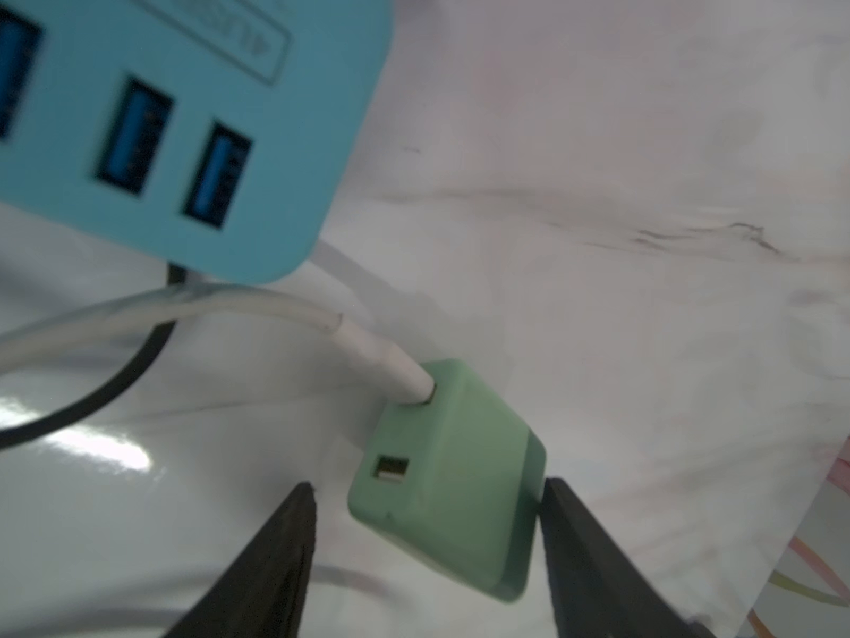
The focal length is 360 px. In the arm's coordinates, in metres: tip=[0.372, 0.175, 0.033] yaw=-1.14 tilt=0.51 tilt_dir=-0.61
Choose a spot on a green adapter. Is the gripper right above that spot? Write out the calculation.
Green adapter: pixel (453, 496)
Going straight down, the gripper lands at: (423, 509)
Gap right in the picture ≈ -0.001 m
Gap up in the picture ≈ 0.016 m
Picture right, in the arm's axes = (cos(yaw), sin(yaw)) = (cos(-1.14), sin(-1.14)) = (0.418, -0.909)
Picture up, in the arm's axes = (-sin(yaw), cos(yaw)) = (0.909, 0.418)
Move = gap right × picture right + gap up × picture up = -0.001 × (0.418, -0.909) + 0.016 × (0.909, 0.418) = (0.014, 0.008) m
Target = tip + move = (0.372, 0.175) + (0.014, 0.008) = (0.386, 0.183) m
Distance to move = √(0.014² + 0.008²) = 0.016 m
Lined up (within 0.02 m)? 0.016 < 0.02, so yes
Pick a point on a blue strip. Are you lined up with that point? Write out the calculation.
Blue strip: pixel (309, 139)
Going straight down, the gripper lands at: (423, 509)
Gap right in the picture ≈ -0.026 m
Gap up in the picture ≈ 0.081 m
Picture right, in the arm's axes = (cos(yaw), sin(yaw)) = (cos(-1.14), sin(-1.14)) = (0.418, -0.909)
Picture up, in the arm's axes = (-sin(yaw), cos(yaw)) = (0.909, 0.418)
Move = gap right × picture right + gap up × picture up = -0.026 × (0.418, -0.909) + 0.081 × (0.909, 0.418) = (0.063, 0.057) m
Target = tip + move = (0.372, 0.175) + (0.063, 0.057) = (0.435, 0.232) m
Distance to move = √(0.063² + 0.057²) = 0.085 m
Lined up (within 0.02 m)? 0.085 ≥ 0.02, so no
